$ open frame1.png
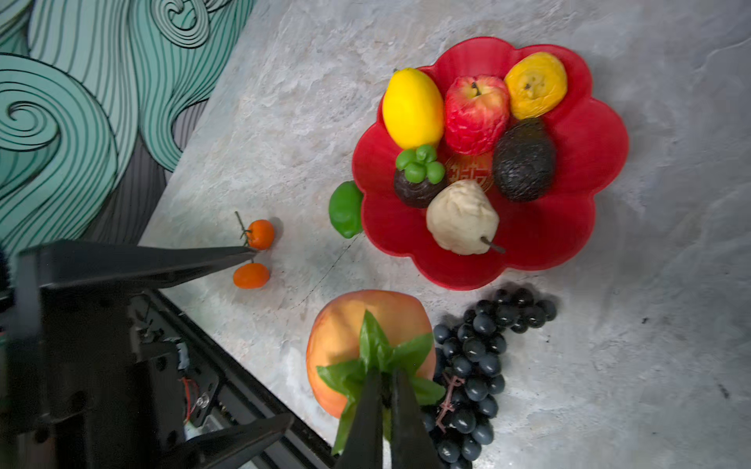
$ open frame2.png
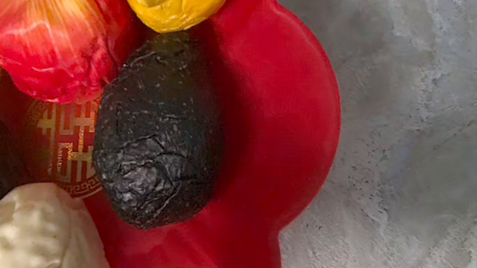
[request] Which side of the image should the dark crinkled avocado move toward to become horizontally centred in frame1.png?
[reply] left
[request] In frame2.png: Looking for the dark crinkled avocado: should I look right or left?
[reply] left
